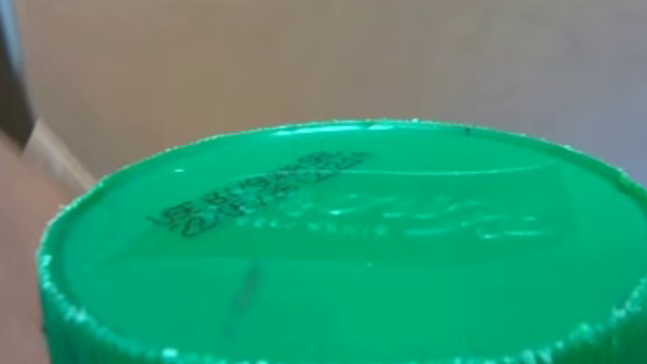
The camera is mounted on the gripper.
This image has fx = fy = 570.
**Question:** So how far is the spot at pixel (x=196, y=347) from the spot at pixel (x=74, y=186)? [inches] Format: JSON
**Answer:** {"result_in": 20.2}

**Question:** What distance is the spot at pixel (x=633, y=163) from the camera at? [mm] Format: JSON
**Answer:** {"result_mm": 171}

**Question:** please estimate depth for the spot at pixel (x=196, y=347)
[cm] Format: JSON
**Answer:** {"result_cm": 5.6}

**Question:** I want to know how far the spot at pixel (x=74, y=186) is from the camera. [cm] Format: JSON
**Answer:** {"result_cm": 52.5}

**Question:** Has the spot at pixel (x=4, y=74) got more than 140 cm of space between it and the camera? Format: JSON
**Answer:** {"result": false}

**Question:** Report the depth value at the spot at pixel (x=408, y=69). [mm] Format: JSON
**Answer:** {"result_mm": 227}

